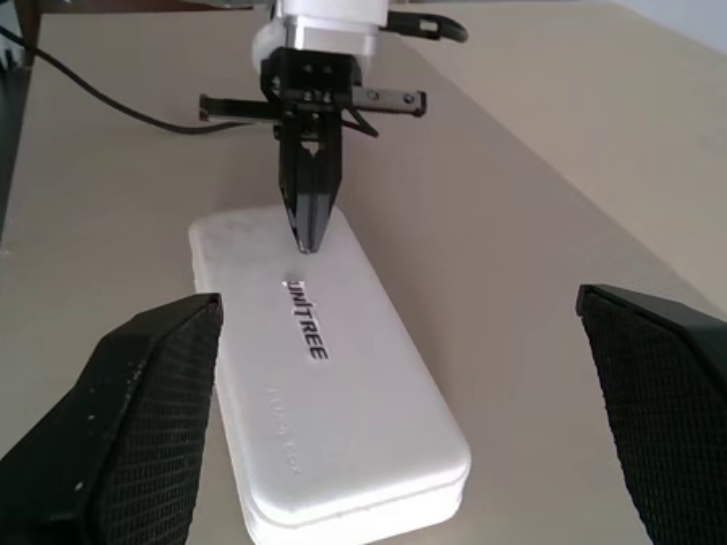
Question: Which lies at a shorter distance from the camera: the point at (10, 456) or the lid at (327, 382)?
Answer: point at (10, 456)

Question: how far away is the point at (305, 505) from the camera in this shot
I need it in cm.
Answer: 22.7

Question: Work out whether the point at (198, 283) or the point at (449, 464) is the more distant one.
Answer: point at (198, 283)

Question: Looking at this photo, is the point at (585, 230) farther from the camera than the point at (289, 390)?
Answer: yes

